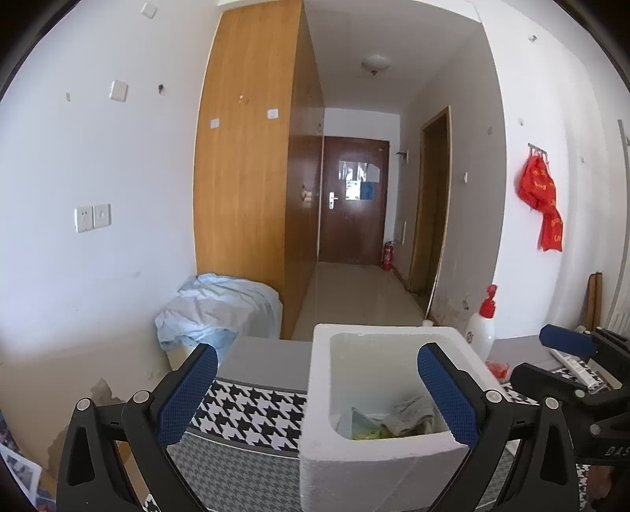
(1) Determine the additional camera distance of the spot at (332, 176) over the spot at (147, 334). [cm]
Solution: approx. 258.7cm
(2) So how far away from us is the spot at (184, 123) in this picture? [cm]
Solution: approx. 102.4cm
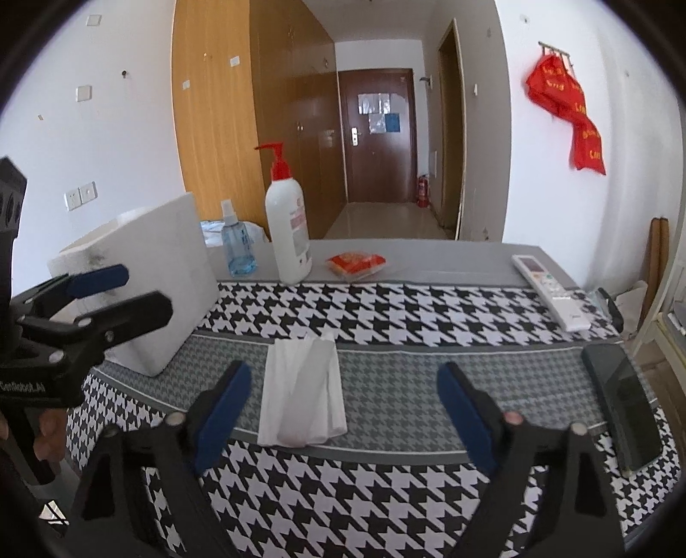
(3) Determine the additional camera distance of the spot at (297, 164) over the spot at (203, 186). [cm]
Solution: approx. 40.6cm
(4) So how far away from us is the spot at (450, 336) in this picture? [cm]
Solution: approx. 25.9cm
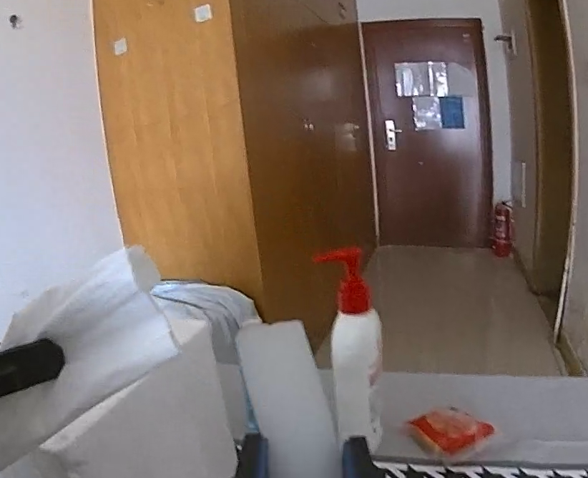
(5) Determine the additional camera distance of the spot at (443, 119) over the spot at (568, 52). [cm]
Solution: approx. 192.5cm
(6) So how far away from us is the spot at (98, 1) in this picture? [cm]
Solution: approx. 143.9cm
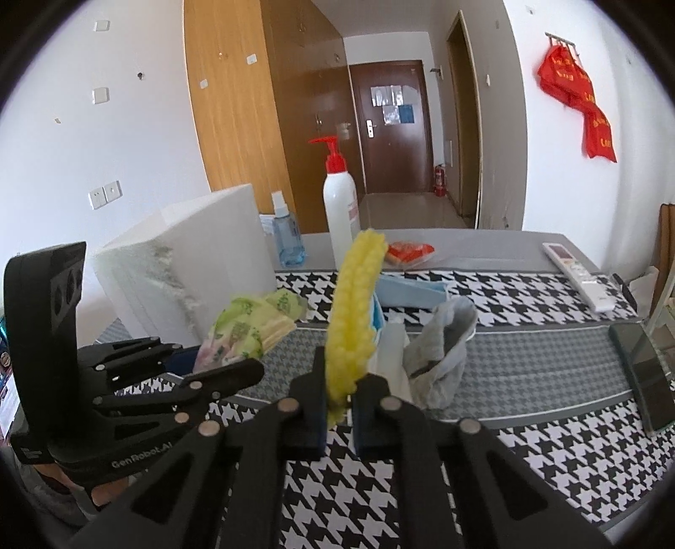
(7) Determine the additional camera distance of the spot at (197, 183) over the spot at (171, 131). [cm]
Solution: approx. 29.5cm
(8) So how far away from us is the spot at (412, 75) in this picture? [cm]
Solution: approx. 254.2cm
